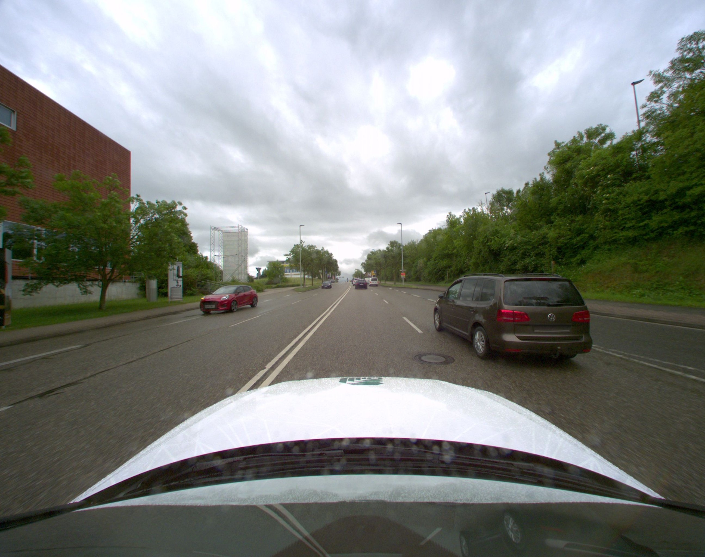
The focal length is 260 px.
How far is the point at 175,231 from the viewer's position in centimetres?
1613

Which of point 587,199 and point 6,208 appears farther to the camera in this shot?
point 587,199

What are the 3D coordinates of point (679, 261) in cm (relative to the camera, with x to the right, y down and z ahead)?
(1339, -65, 1096)

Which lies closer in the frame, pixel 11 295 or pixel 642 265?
pixel 11 295

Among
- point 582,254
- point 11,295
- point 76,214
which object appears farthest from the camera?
point 582,254

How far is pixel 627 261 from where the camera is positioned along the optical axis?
43.1ft

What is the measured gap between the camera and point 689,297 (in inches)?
391

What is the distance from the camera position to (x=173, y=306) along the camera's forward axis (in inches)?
713

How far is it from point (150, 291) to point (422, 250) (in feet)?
124

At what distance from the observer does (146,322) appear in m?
12.0

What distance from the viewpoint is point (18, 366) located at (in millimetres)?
5707

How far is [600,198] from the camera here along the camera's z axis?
14.5 meters

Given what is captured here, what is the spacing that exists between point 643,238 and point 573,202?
537 cm

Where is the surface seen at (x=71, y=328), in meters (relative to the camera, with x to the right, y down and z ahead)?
(-11.37, 2.01, 10.50)

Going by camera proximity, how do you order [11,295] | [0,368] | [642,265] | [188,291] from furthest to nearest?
[188,291] > [642,265] > [11,295] > [0,368]

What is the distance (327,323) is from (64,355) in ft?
21.8

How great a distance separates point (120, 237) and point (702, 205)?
25.8 m

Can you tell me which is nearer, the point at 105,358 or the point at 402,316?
the point at 105,358

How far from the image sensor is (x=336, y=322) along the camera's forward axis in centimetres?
919

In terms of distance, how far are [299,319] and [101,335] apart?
22.2 feet

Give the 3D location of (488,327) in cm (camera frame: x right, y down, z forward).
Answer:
(238, 90, 480)

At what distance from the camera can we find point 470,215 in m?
28.7

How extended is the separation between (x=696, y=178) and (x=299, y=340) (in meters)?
15.9
